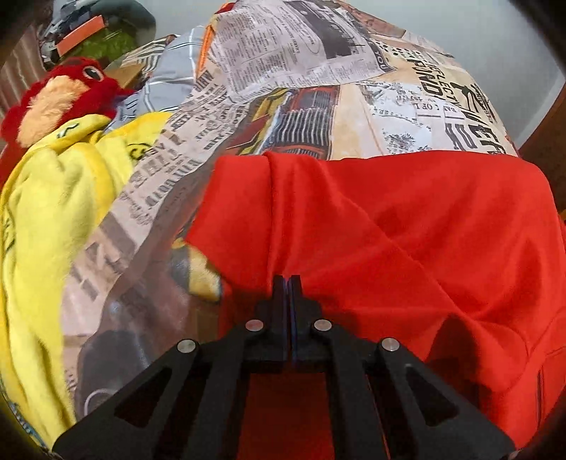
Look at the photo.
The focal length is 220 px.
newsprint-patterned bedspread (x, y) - 283,116
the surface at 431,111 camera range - 178 mm
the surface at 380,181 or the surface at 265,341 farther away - the surface at 380,181
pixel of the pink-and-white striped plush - not in the image
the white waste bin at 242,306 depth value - no white waste bin in this image
